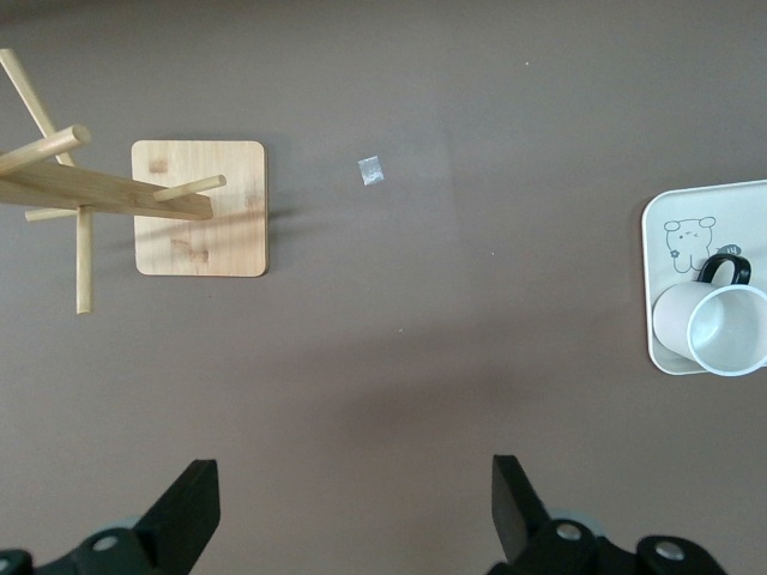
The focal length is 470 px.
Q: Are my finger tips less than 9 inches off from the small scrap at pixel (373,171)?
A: no
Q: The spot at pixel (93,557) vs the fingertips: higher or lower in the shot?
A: lower
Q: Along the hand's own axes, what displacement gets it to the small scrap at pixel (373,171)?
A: 0.3 inches to the left, 6.7 inches up and 15.8 inches forward
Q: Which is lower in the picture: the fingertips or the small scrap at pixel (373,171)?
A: the fingertips
